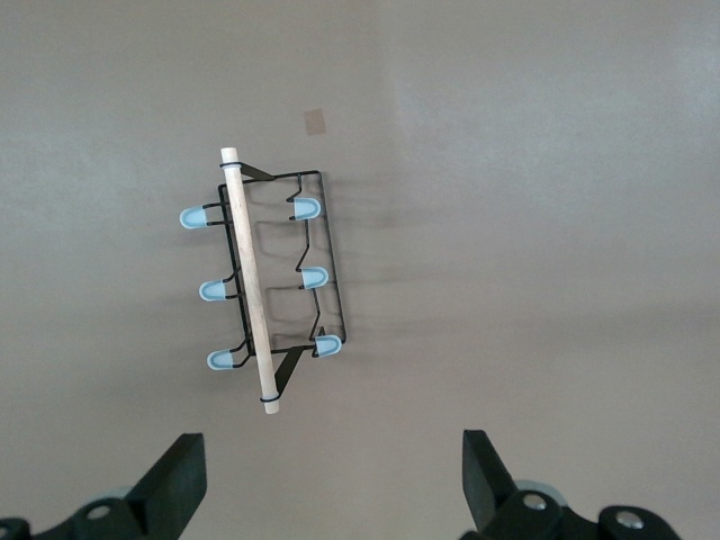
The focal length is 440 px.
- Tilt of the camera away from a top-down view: 8°
